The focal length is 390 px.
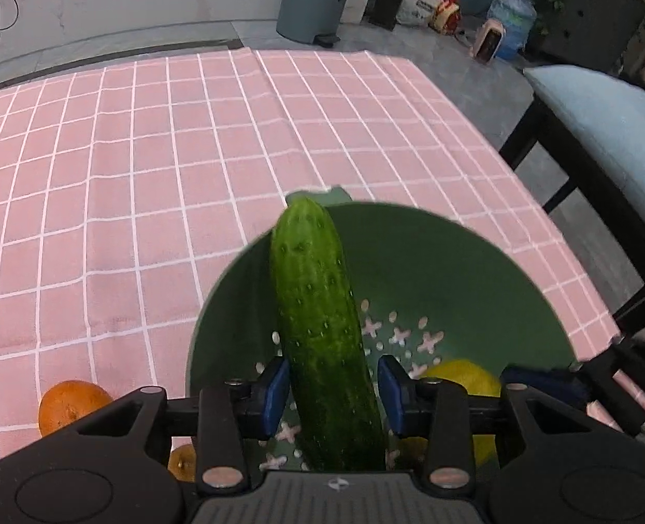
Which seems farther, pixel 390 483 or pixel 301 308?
pixel 301 308

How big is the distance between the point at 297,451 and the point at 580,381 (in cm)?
15.4

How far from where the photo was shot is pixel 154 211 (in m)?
0.267

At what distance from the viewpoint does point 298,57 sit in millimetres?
442

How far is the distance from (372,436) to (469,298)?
4.88 inches

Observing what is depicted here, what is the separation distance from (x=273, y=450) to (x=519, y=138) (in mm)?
626

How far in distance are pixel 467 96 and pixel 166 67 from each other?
54.52 inches

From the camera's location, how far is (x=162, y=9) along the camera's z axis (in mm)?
1175

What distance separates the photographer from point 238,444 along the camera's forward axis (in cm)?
7.2

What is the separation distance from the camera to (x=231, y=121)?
1.123ft

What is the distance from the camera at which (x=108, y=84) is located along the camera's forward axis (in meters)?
0.343

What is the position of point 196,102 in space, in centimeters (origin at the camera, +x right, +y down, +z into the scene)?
(-12.8, -16.0, 35.1)

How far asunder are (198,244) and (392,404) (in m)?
0.190

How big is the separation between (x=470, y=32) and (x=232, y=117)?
7.204 ft

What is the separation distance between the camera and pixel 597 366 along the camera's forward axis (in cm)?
14.4

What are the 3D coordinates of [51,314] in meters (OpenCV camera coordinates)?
(-0.177, 0.032, 0.204)

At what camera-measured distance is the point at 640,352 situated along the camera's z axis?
13.2 cm

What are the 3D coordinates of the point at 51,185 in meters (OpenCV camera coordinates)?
(-0.225, -0.065, 0.258)

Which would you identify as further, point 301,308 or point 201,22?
point 201,22

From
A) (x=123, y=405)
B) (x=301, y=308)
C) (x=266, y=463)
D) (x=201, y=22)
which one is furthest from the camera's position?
(x=201, y=22)

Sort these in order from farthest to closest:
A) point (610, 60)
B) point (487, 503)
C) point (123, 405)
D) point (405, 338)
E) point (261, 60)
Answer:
point (610, 60) → point (261, 60) → point (405, 338) → point (123, 405) → point (487, 503)

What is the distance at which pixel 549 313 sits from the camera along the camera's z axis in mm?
192

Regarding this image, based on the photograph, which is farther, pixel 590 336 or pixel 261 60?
pixel 261 60
